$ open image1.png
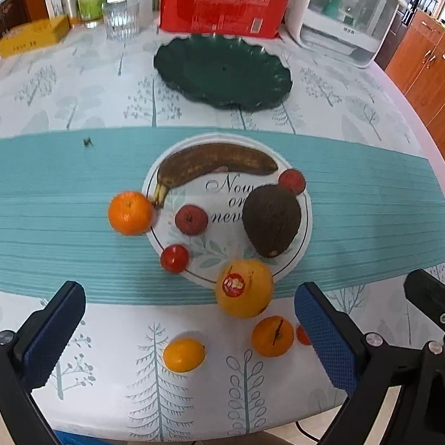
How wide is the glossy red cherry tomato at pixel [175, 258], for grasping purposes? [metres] 0.026 m
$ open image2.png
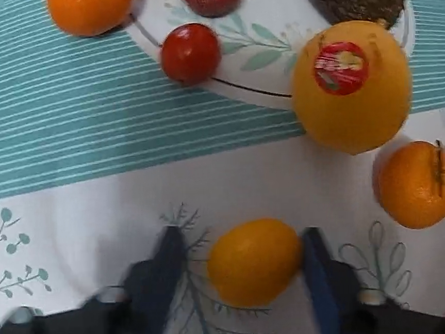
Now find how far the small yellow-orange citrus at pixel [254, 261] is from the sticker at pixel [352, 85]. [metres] 0.070 m
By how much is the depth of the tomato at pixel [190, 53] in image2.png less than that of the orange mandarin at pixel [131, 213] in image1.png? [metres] 0.112 m
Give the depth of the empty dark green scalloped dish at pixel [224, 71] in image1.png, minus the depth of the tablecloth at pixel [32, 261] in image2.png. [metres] 0.281 m
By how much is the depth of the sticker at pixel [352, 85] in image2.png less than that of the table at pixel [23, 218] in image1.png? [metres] 0.159 m
